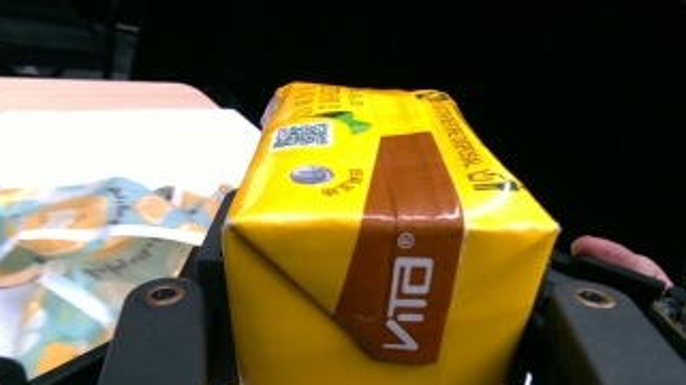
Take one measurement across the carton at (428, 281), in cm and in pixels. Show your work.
Real size ≈ 4.7 cm
Endpoints: (229, 281), (539, 281)
Size in pixels = 539 - 229 = 310 px
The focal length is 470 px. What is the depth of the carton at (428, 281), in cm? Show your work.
Depth = focal length × real size / size in pixels = 470 × 4.7 / 310 = 7.1 cm
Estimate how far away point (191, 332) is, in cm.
6.5
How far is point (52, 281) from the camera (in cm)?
20.9
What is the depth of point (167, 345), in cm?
6.2
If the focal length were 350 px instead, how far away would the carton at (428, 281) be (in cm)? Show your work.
Depth = focal length × real size / size in pixels = 350 × 4.7 / 310 = 5.3 cm
